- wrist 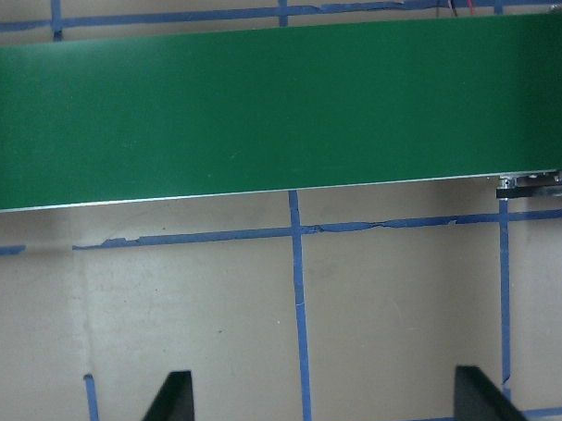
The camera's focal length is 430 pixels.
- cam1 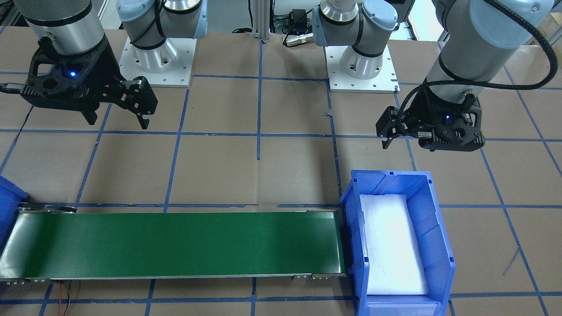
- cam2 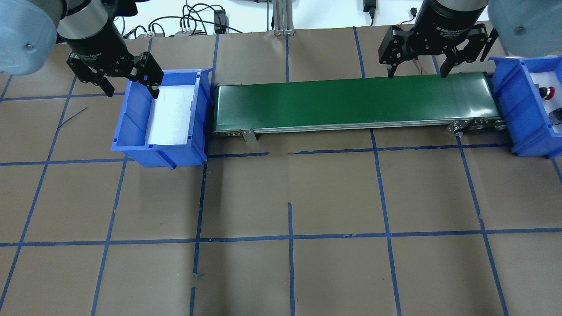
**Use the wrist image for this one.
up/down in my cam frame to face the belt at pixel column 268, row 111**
up

